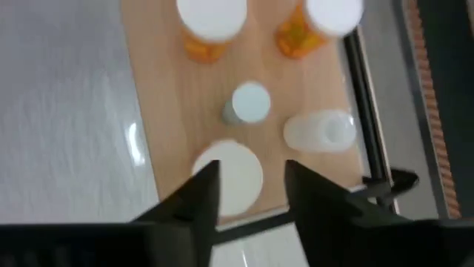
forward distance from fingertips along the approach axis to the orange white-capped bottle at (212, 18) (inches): 2.7
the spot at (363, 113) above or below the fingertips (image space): above
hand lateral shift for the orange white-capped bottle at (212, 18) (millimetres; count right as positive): -25
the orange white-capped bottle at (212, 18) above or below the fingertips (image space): above
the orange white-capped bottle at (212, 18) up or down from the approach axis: up
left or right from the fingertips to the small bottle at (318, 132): right
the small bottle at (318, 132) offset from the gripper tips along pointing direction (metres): 0.067
